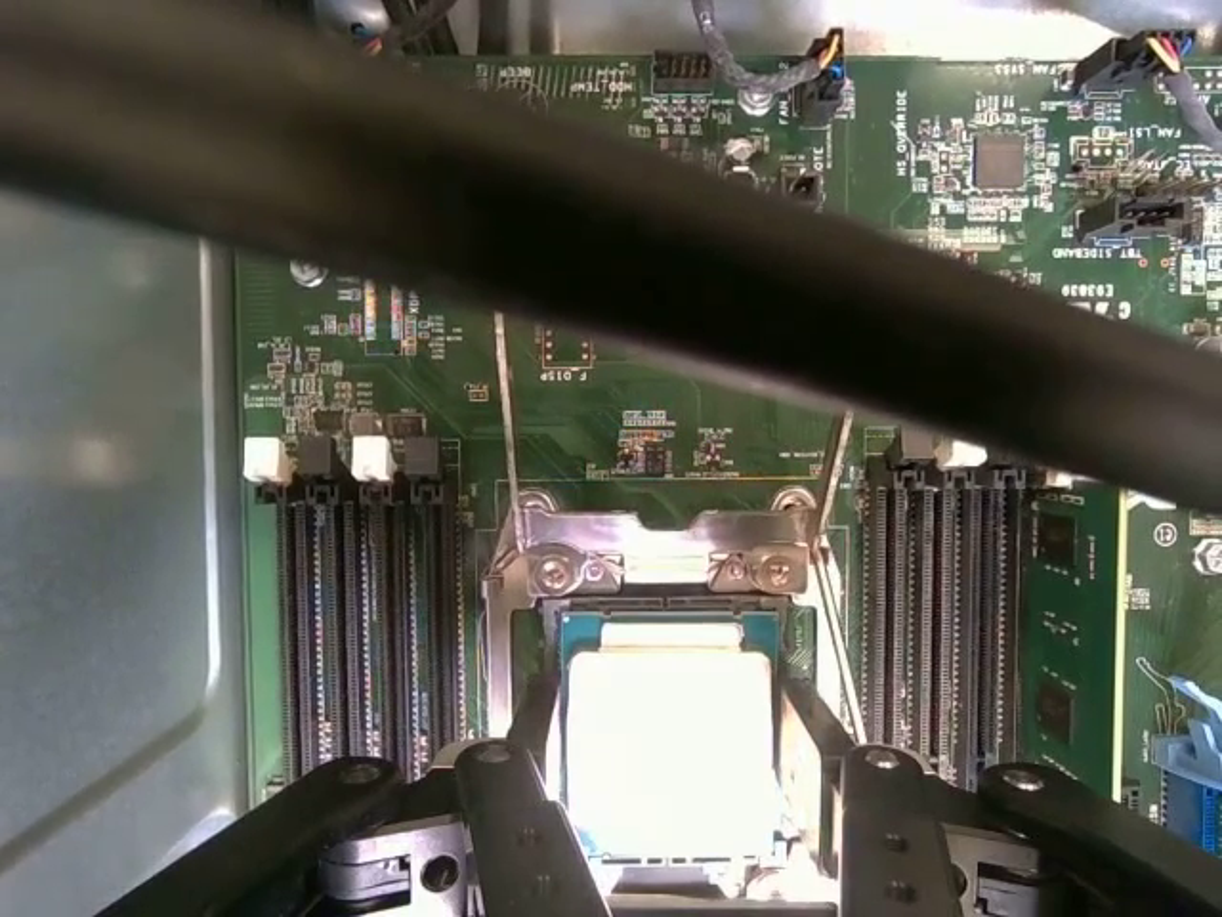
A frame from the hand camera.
> Measure the width of the chip at (999, 170) from the image. Tell me briefly.
A grasp on the chip at (999, 170) requires a jaw opening of about 1.1 cm.
